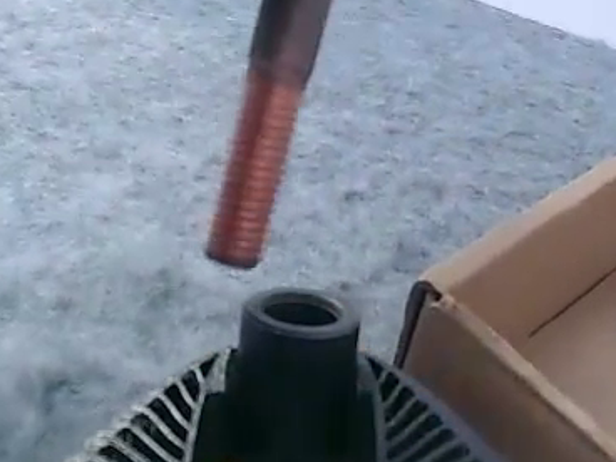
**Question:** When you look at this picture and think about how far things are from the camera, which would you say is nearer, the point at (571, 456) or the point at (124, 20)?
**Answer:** the point at (571, 456)

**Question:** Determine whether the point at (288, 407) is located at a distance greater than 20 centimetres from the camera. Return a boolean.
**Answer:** false

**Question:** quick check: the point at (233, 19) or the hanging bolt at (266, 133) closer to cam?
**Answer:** the hanging bolt at (266, 133)

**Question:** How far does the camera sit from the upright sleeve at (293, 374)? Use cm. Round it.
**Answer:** 11 centimetres

